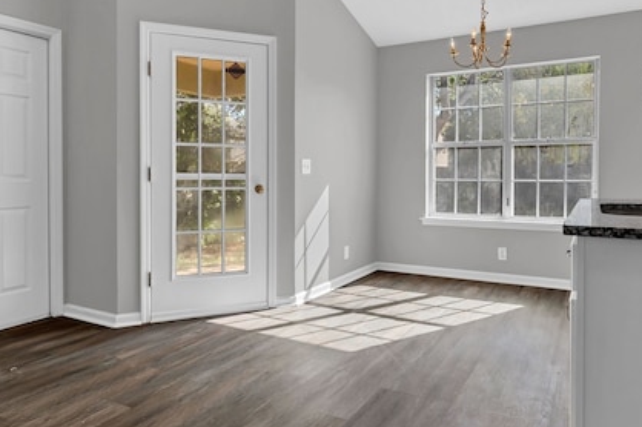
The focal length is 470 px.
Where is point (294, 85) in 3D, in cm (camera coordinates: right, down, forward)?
(-20, -101, 365)

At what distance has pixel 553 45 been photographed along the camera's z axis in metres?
3.97

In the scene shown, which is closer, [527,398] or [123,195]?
[527,398]

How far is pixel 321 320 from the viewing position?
11.4 ft

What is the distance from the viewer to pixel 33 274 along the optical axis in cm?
361

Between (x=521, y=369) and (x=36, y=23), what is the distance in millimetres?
3860

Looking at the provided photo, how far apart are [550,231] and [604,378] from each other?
122 inches

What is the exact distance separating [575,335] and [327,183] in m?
3.03

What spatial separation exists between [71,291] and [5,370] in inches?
39.0

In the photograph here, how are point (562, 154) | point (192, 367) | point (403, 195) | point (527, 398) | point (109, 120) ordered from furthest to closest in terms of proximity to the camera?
point (403, 195)
point (562, 154)
point (109, 120)
point (192, 367)
point (527, 398)

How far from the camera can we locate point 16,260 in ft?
11.6

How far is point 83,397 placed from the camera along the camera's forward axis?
94.5 inches

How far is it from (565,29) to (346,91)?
206 cm

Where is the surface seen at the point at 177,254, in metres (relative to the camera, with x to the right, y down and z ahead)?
(-1.01, 0.28, 3.54)

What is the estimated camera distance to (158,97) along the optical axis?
3411 mm

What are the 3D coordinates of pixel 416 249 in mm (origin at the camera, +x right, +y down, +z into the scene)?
(1019, 369, 4872)

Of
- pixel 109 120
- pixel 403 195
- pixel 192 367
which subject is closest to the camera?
pixel 192 367

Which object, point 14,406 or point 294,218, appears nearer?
point 14,406

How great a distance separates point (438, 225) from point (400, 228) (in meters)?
0.44

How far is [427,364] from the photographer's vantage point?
262cm

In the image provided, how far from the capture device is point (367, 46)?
4.74m

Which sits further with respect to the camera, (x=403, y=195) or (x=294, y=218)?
(x=403, y=195)

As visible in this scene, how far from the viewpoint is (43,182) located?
11.8ft
